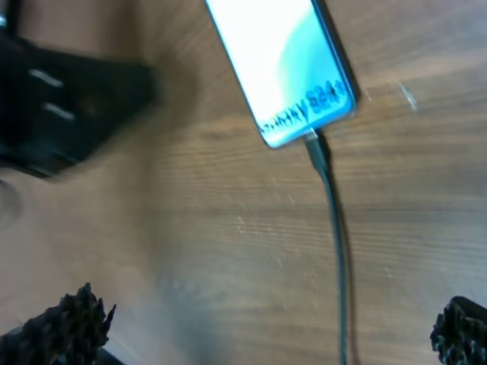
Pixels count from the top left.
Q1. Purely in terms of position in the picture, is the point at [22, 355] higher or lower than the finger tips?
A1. Lower

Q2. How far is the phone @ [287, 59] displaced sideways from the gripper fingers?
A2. Right 0.3 centimetres

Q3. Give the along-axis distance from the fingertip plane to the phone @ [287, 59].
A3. About 13.8 centimetres

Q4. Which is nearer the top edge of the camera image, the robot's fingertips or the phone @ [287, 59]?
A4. The phone @ [287, 59]

